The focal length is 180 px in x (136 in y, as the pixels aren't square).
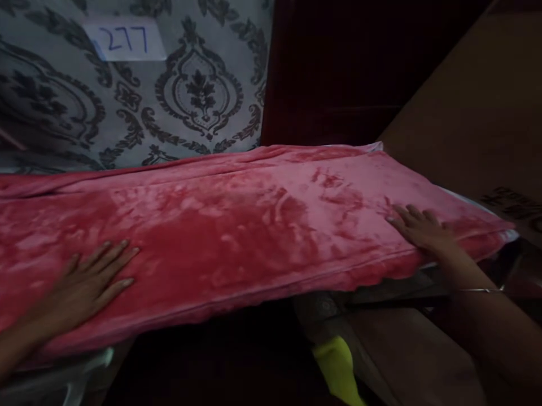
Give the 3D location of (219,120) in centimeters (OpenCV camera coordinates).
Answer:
(-15.5, -32.6, 52.8)

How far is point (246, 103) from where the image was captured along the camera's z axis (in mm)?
515

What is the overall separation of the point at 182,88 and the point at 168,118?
0.347 feet

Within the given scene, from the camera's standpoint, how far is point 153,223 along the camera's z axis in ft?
1.15

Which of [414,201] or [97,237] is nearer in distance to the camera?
[97,237]

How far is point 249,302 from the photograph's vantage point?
0.972 feet

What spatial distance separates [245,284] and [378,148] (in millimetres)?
786

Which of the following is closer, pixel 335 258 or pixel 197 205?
pixel 335 258

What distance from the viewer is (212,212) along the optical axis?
1.262ft

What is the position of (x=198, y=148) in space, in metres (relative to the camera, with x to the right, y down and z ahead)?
(-0.247, -0.243, 0.587)

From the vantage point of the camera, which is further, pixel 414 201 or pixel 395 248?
pixel 414 201

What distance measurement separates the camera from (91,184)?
41.4cm

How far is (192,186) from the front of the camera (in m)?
0.44

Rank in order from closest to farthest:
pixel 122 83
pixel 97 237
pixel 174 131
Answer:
1. pixel 97 237
2. pixel 122 83
3. pixel 174 131

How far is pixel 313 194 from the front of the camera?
0.48 metres

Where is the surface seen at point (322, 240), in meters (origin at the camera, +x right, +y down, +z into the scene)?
(0.101, 0.100, 0.382)

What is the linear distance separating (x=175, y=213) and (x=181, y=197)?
6.2 centimetres

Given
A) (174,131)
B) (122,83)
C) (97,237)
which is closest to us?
(97,237)

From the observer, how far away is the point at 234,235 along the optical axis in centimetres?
35.4

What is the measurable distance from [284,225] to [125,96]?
1.795ft

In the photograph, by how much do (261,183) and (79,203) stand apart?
0.43 m

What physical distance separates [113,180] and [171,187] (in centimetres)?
16.4

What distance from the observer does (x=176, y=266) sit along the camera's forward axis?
29.5 cm
